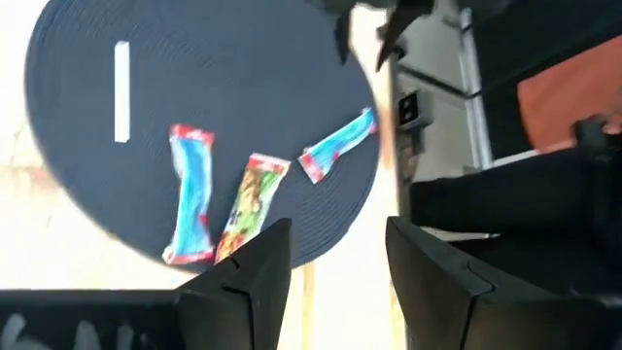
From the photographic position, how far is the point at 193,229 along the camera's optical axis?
0.893ft

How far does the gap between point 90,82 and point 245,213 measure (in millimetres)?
181

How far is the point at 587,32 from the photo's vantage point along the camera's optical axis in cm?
155.2

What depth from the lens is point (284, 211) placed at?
33.8 centimetres

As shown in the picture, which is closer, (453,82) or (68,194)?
(68,194)

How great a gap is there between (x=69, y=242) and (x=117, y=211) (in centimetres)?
3.9

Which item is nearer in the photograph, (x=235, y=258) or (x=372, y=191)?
(x=235, y=258)

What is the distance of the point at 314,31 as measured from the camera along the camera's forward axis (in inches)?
16.73

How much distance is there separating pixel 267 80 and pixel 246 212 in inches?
6.45

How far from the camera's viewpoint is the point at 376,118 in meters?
0.439

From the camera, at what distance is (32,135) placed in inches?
9.87

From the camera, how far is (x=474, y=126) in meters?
1.998

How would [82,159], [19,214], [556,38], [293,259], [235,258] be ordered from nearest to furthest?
[235,258]
[19,214]
[82,159]
[293,259]
[556,38]

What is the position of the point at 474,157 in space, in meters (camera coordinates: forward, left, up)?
(1.939, -1.000, 0.131)

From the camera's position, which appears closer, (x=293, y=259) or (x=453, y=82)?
(x=293, y=259)

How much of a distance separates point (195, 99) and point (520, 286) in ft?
1.058

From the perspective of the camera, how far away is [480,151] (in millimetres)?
1945

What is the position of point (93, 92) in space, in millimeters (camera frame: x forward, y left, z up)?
(278, 196, 76)

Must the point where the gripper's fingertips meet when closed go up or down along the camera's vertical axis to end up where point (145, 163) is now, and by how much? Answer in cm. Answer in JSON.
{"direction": "up", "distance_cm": 3.2}

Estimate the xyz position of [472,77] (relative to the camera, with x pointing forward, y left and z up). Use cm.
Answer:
(207.0, -105.8, 66.8)

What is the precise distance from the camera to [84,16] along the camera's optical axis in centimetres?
29.0

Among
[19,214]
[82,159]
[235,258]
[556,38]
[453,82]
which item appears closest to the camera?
[235,258]

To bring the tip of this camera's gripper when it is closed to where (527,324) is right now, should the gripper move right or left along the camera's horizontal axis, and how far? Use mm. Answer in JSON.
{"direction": "right", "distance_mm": 22}

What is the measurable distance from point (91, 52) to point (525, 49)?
2207mm

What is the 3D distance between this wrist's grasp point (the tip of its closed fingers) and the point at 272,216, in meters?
0.228

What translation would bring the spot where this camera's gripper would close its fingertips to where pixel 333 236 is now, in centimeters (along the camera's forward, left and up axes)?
(25.1, -1.4, -4.8)

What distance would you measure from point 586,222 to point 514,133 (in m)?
1.347
